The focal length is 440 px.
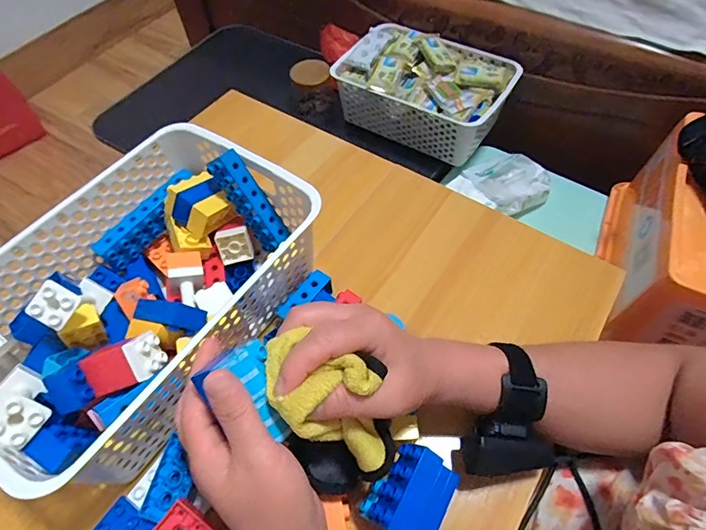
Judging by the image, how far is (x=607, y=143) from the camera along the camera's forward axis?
0.908 meters

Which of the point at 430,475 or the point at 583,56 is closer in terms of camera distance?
the point at 430,475

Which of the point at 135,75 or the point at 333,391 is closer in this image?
the point at 333,391

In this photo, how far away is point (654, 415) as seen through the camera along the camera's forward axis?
0.351 metres

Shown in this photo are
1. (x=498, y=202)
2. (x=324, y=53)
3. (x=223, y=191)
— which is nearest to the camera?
(x=223, y=191)

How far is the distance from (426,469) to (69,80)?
6.271 feet

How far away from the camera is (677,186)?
0.609 metres

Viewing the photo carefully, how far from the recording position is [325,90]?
0.921m

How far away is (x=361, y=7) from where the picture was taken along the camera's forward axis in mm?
946

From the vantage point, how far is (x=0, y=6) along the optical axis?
6.343ft

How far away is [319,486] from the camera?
32.5 cm

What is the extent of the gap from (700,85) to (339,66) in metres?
0.621

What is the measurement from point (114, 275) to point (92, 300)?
0.107ft

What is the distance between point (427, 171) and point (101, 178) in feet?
2.094

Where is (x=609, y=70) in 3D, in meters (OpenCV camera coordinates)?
(0.457, -0.346, 0.781)

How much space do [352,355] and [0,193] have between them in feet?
4.928

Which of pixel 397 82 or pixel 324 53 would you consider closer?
pixel 397 82

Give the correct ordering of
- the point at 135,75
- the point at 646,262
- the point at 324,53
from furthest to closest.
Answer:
the point at 135,75 → the point at 324,53 → the point at 646,262

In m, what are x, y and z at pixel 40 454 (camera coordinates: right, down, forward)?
(-0.225, 0.136, 0.316)

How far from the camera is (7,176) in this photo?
4.456 feet

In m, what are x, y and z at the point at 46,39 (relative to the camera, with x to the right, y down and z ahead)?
(-1.119, -0.823, 1.600)

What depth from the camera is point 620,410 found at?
351mm

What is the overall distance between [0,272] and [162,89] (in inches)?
28.10
